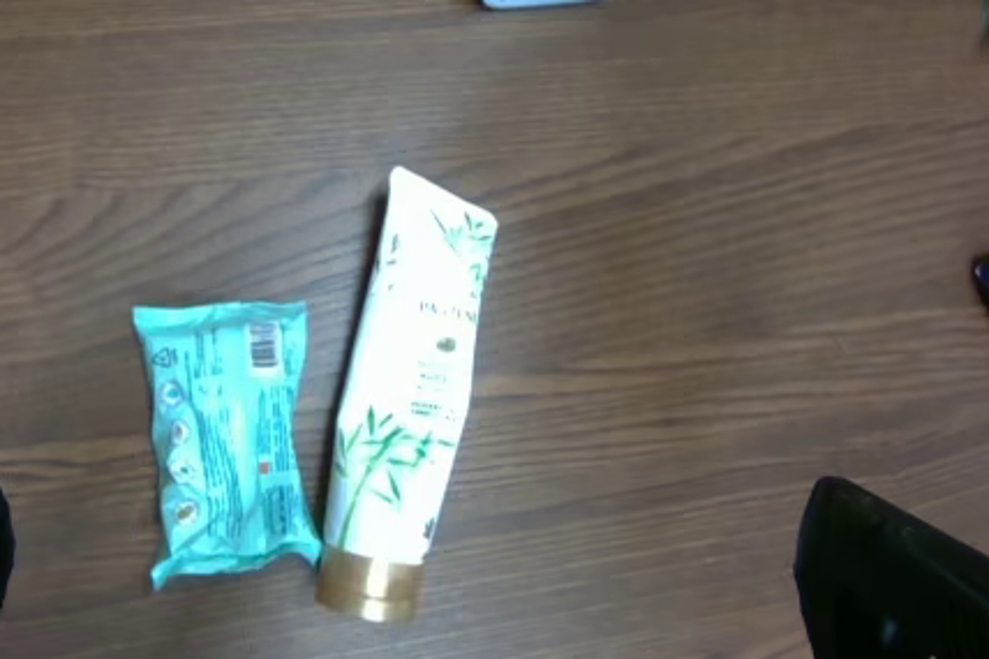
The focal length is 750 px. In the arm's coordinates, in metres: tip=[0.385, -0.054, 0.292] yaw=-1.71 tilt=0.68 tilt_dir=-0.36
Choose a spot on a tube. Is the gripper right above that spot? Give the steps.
Tube: at (405, 394)
Going straight down, the gripper lands at: (285, 440)
Gap right in the picture ≈ 0.055 m
Gap up in the picture ≈ 0.023 m
Picture right, in the arm's axes = (cos(yaw), sin(yaw)) = (cos(-1.71), sin(-1.71)) = (-0.139, -0.990)
Picture up, in the arm's axes = (-sin(yaw), cos(yaw)) = (0.990, -0.139)
Move = gap right × picture right + gap up × picture up = 0.055 × (-0.139, -0.990) + 0.023 × (0.990, -0.139) = (0.015, -0.058) m
Target = tip + move = (0.385, -0.054) + (0.015, -0.058) = (0.400, -0.112) m
Length of the move = √(0.015² + (-0.058)²) = 0.060 m
Lined up (within 0.02 m)? 0.060 ≥ 0.02, so no
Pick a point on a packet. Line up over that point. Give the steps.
Packet: at (220, 347)
Going straight down, the gripper lands at: (285, 440)
Gap right in the picture ≈ -0.033 m
Gap up in the picture ≈ 0.044 m
Picture right, in the arm's axes = (cos(yaw), sin(yaw)) = (cos(-1.71), sin(-1.71)) = (-0.139, -0.990)
Picture up, in the arm's axes = (-sin(yaw), cos(yaw)) = (0.990, -0.139)
Move = gap right × picture right + gap up × picture up = -0.033 × (-0.139, -0.990) + 0.044 × (0.990, -0.139) = (0.048, 0.027) m
Target = tip + move = (0.385, -0.054) + (0.048, 0.027) = (0.433, -0.027) m
Length of the move = √(0.048² + 0.027²) = 0.055 m
Lined up before the move (within 0.02 m)? 0.055 ≥ 0.02, so no
